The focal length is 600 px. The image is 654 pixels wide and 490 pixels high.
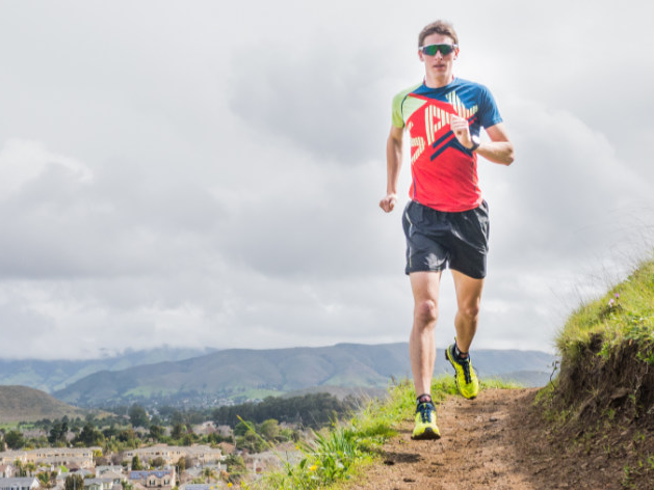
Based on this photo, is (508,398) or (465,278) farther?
(508,398)

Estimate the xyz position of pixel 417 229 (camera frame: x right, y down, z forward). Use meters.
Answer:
(0.82, -0.14, 5.56)

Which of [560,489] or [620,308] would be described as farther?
[620,308]

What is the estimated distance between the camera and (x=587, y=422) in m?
4.81

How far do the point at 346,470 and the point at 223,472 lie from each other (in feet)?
6.87

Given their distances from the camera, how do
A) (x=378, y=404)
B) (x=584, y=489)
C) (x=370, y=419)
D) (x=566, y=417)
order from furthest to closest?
1. (x=378, y=404)
2. (x=370, y=419)
3. (x=566, y=417)
4. (x=584, y=489)

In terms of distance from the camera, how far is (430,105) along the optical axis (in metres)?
5.65

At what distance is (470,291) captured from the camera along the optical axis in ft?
19.8

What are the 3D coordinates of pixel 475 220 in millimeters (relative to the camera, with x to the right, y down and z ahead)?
(1344, -223, 5617)

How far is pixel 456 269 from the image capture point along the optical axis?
5801 mm

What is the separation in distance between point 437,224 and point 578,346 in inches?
64.4

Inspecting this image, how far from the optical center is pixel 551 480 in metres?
4.15

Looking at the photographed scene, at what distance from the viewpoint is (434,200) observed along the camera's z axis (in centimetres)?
555

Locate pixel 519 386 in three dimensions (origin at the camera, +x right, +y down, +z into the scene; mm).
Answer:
(3011, 2233, 9790)

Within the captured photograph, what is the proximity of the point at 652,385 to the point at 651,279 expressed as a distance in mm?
2414

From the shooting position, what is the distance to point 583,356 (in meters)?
5.41

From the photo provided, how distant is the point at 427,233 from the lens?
18.0 ft

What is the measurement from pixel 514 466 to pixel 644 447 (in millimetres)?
1048

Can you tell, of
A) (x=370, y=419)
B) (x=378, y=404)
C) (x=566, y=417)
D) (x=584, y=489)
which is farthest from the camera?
(x=378, y=404)

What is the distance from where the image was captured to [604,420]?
455 cm

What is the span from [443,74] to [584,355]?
2.79m

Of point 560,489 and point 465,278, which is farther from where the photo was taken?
point 465,278

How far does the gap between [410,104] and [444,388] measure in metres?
4.76
